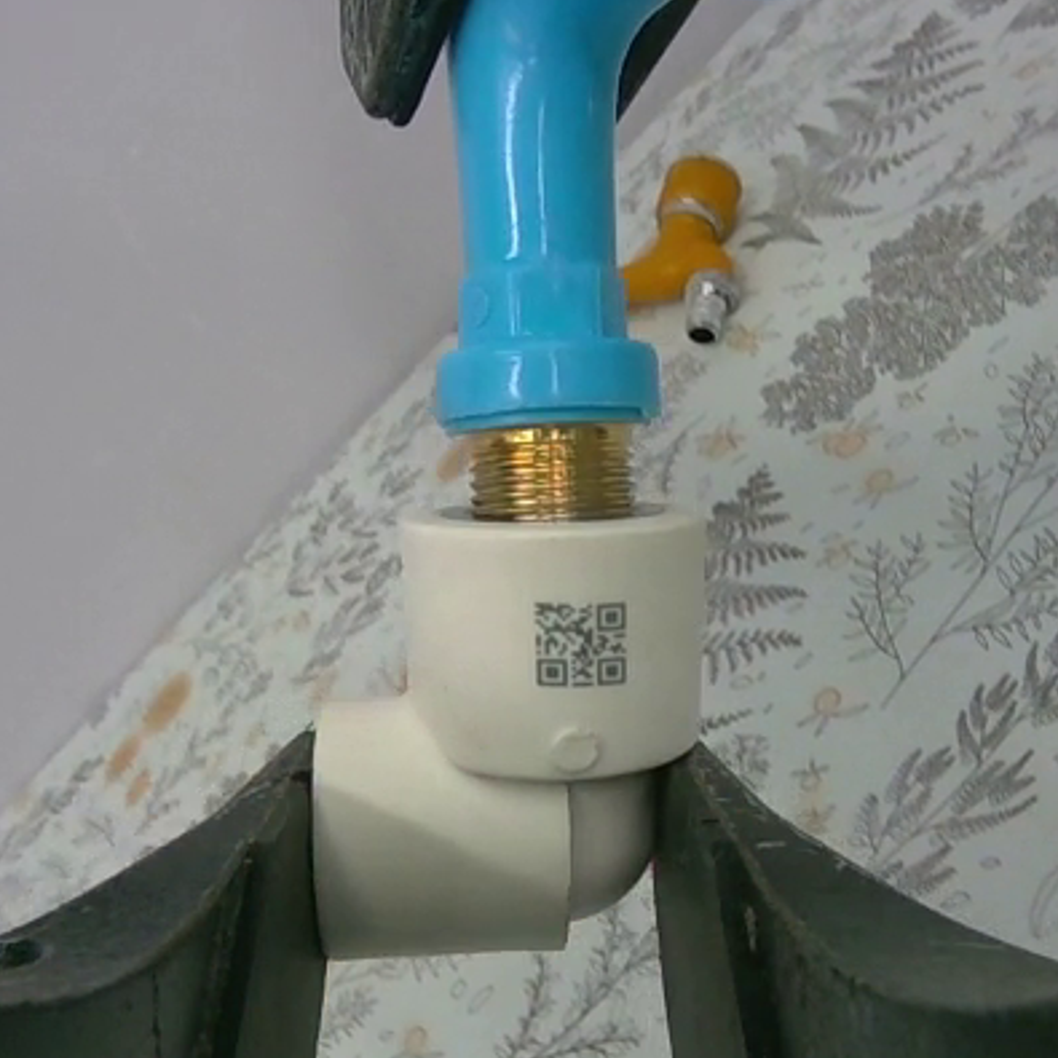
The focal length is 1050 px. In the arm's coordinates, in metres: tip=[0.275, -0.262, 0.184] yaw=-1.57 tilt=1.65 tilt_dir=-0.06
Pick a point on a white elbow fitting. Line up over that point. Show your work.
White elbow fitting: at (502, 759)
Going straight down, the gripper lands at: (502, 762)
Gap right in the picture: about 0.014 m
Gap up in the picture: about -0.018 m
Picture right, in the arm's axes = (cos(yaw), sin(yaw)) = (cos(-1.57), sin(-1.57)) = (0.001, -1.000)
Picture up, in the arm's axes = (-sin(yaw), cos(yaw)) = (1.000, 0.001)
Move = gap right * picture right + gap up * picture up = 0.014 * (0.001, -1.000) + (-0.018) * (1.000, 0.001) = (-0.018, -0.014) m
Goal = tip + move = (0.275, -0.262) + (-0.018, -0.014) = (0.257, -0.276) m
Distance to move = sqrt((-0.018)^2 + (-0.014)^2) = 0.023 m
Lined up to begin with (within 0.02 m)? 0.023 >= 0.02, so no
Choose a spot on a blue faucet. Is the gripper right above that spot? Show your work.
Blue faucet: at (529, 220)
Going straight down, the gripper lands at: (502, 762)
Gap right in the picture: about 0.043 m
Gap up in the picture: about 0.022 m
Picture right, in the arm's axes = (cos(yaw), sin(yaw)) = (cos(-1.57), sin(-1.57)) = (0.001, -1.000)
Picture up, in the arm's axes = (-sin(yaw), cos(yaw)) = (1.000, 0.001)
Move = gap right * picture right + gap up * picture up = 0.043 * (0.001, -1.000) + 0.022 * (1.000, 0.001) = (0.022, -0.043) m
Goal = tip + move = (0.275, -0.262) + (0.022, -0.043) = (0.297, -0.305) m
Distance to move = sqrt(0.022^2 + (-0.043)^2) = 0.048 m
Lined up (within 0.02 m)? 0.048 >= 0.02, so no
